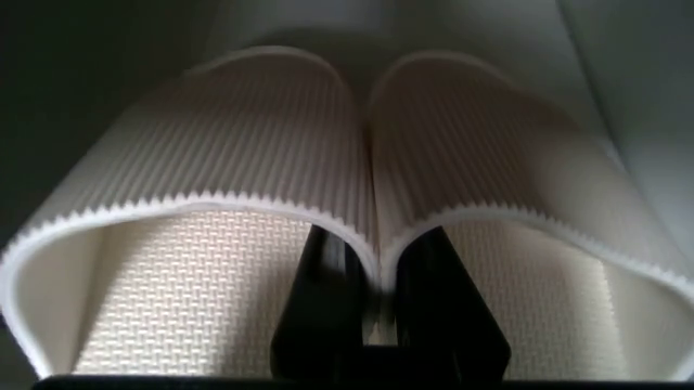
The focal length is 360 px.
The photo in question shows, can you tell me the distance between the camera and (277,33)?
23.5cm

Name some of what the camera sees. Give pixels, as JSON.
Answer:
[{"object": "white slippers", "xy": [271, 141]}]
